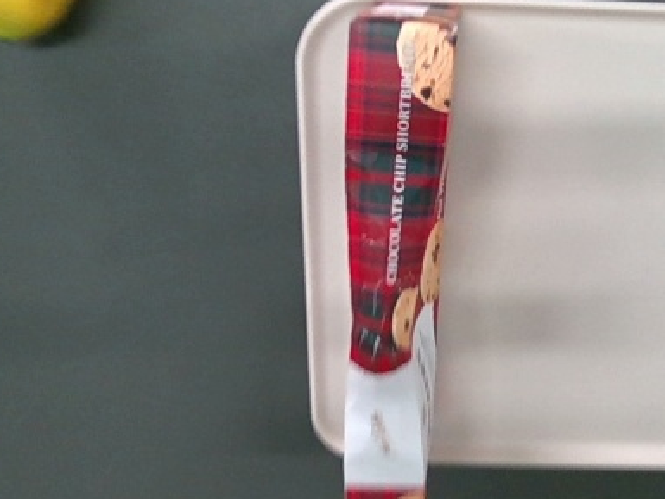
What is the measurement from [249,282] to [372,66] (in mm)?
146

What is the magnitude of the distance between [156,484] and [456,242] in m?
0.24

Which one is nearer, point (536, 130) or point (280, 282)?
point (536, 130)

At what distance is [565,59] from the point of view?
0.969 ft

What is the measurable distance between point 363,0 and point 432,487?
27.8 centimetres

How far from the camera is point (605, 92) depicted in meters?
0.30

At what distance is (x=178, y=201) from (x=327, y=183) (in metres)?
0.08

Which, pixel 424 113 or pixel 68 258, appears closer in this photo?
pixel 424 113

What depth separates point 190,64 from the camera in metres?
0.32

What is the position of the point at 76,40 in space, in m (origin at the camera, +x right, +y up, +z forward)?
(-0.114, 0.094, 0.326)

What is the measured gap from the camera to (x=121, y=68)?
1.075 feet

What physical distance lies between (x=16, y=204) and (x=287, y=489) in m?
0.22

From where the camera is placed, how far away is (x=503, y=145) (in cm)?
31.3

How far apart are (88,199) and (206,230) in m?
0.06

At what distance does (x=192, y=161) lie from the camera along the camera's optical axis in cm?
34.0

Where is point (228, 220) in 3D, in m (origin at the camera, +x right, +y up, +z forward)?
(-0.051, 0.014, 0.349)

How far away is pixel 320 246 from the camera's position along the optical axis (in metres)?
0.34

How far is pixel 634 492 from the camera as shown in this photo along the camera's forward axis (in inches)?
15.18

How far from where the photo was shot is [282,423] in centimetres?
39.1

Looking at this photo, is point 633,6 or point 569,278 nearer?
point 633,6

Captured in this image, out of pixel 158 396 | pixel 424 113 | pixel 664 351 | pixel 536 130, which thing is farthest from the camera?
pixel 158 396

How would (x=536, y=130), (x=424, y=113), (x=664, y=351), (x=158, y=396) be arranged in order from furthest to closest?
(x=158, y=396) > (x=664, y=351) > (x=536, y=130) > (x=424, y=113)

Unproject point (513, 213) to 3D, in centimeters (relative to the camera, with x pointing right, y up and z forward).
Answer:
(9.0, 1.8, 32.5)
